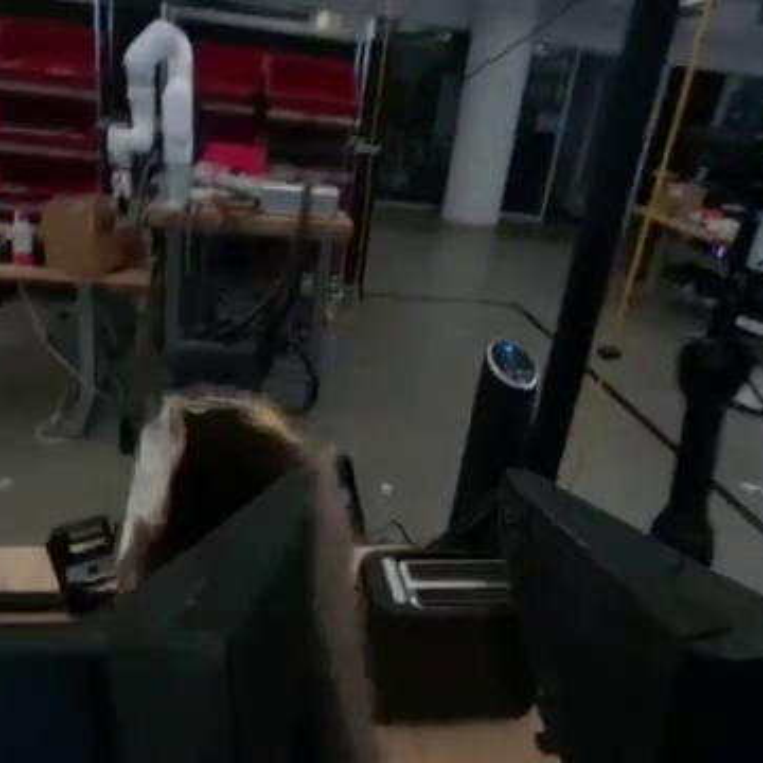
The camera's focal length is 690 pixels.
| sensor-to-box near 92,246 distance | 9 ft |
